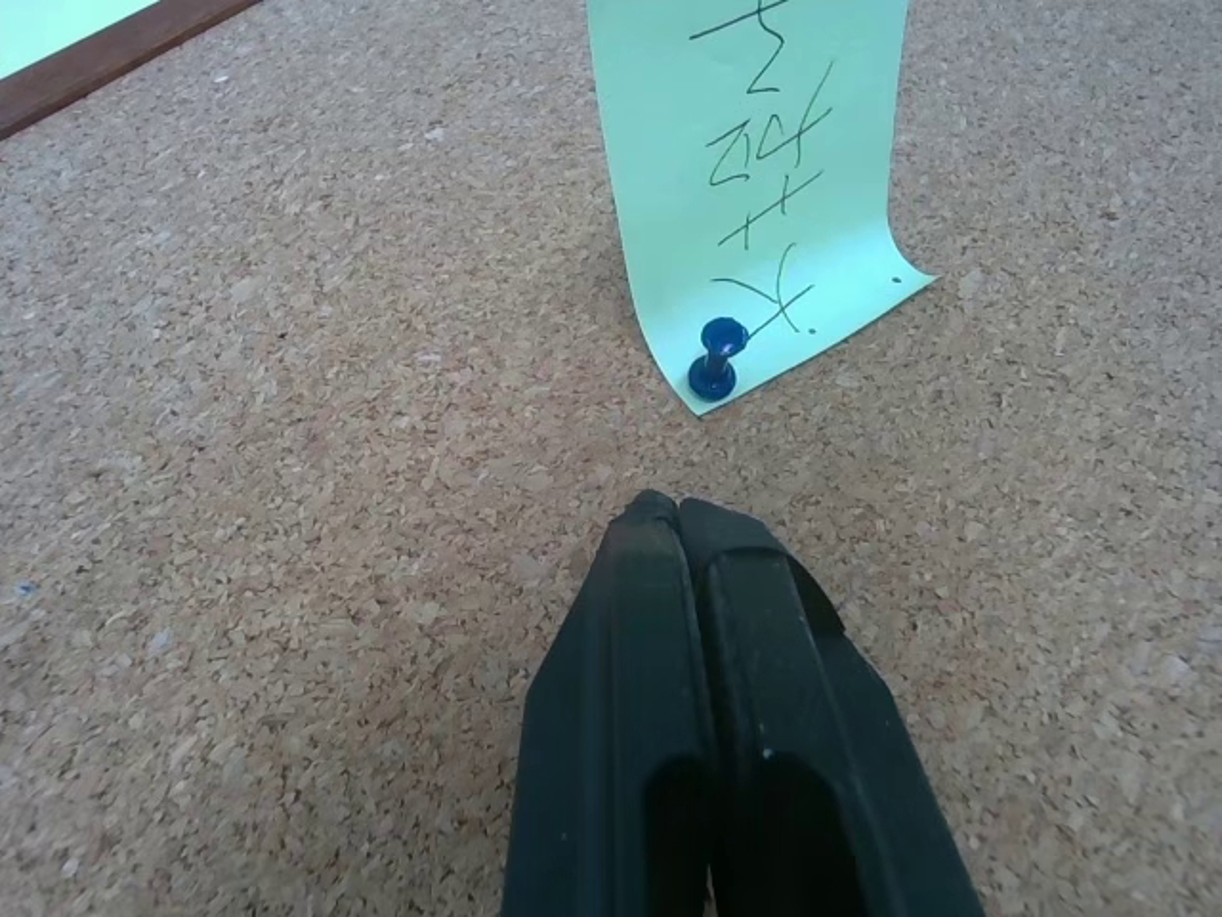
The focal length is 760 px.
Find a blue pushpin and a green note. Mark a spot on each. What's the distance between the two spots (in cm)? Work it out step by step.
Blue pushpin: at (711, 377), depth ≈ 11.8 cm
Green note: at (749, 109), depth ≈ 11.2 cm
Difference in the image plane ≈ 4.0 cm
Depth difference = 11.8 − 11.2 = 0.6 cm
Distance = √(difference in the image plane² + depth difference²) = √(4.0² + 0.6²) = 4.0 cm
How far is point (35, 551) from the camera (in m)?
0.108
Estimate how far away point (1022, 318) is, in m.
0.127
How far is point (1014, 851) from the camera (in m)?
0.084
